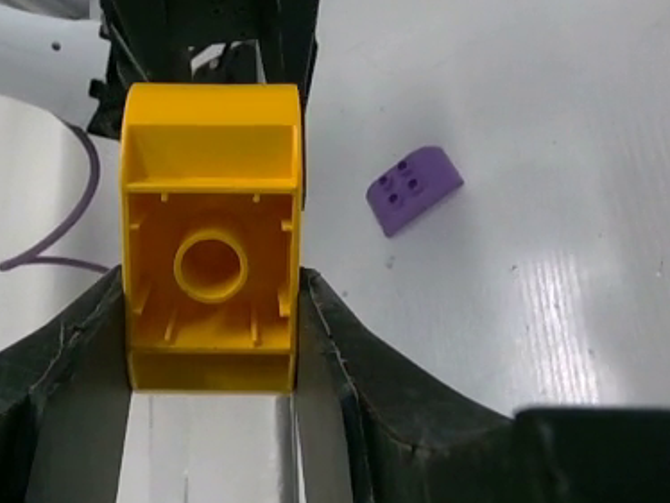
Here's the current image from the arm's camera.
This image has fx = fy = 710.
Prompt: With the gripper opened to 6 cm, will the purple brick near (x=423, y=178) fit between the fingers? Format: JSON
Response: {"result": true}

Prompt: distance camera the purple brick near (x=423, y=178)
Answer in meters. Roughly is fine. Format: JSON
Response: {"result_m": 0.46}

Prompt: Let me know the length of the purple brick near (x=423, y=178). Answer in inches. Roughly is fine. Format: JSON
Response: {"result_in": 2}

